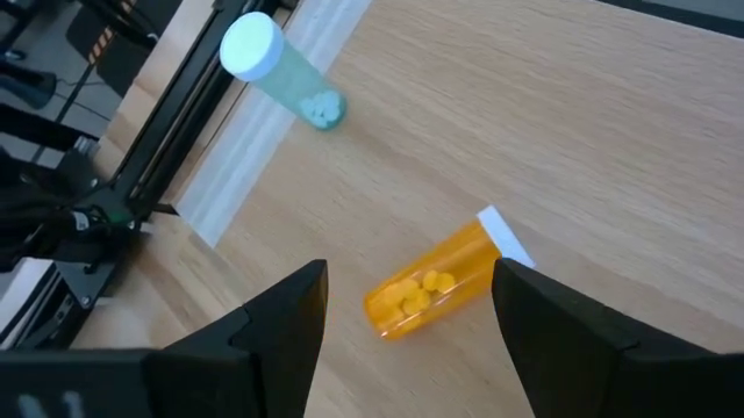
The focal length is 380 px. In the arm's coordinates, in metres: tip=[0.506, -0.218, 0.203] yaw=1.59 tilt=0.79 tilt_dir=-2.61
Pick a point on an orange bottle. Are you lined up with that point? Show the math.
Orange bottle: pixel (442, 280)
Spot straight below the gripper: (451, 288)
Gap right in the picture ~ -0.003 m
Gap up in the picture ~ 0.003 m
Picture right, in the arm's axes = (cos(yaw), sin(yaw)) = (cos(1.59), sin(1.59)) = (-0.019, 1.000)
Picture up, in the arm's axes = (-sin(yaw), cos(yaw)) = (-1.000, -0.019)
Move = gap right * picture right + gap up * picture up = -0.003 * (-0.019, 1.000) + 0.003 * (-1.000, -0.019) = (-0.003, -0.003) m
Goal = tip + move = (0.506, -0.218) + (-0.003, -0.003) = (0.503, -0.221) m
Distance to move = sqrt((-0.003)**2 + (-0.003)**2) = 0.004 m
Lined up (within 0.02 m)? 0.004 < 0.02, so yes
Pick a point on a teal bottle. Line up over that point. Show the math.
Teal bottle: pixel (283, 71)
Spot straight below the gripper: (451, 288)
Gap right in the picture ~ -0.052 m
Gap up in the picture ~ 0.086 m
Picture right, in the arm's axes = (cos(yaw), sin(yaw)) = (cos(1.59), sin(1.59)) = (-0.019, 1.000)
Picture up, in the arm's axes = (-sin(yaw), cos(yaw)) = (-1.000, -0.019)
Move = gap right * picture right + gap up * picture up = -0.052 * (-0.019, 1.000) + 0.086 * (-1.000, -0.019) = (-0.085, -0.054) m
Goal = tip + move = (0.506, -0.218) + (-0.085, -0.054) = (0.421, -0.272) m
Distance to move = sqrt((-0.085)**2 + (-0.054)**2) = 0.101 m
Already lined up (within 0.02 m)? 0.101 >= 0.02, so no
